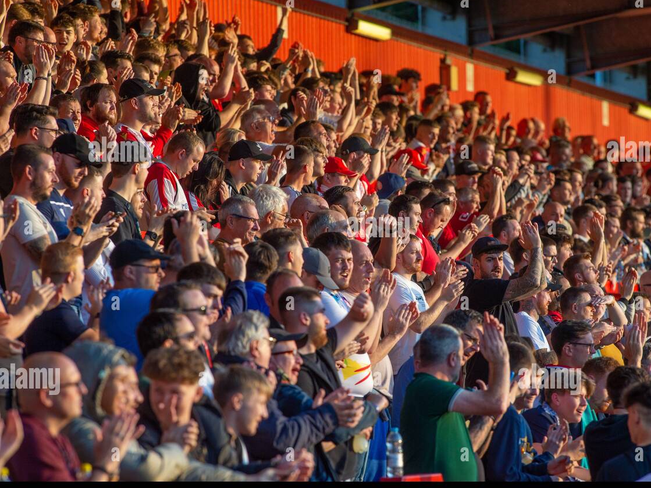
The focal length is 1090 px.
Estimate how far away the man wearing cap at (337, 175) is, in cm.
780.9
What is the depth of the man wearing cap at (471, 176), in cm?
982.8
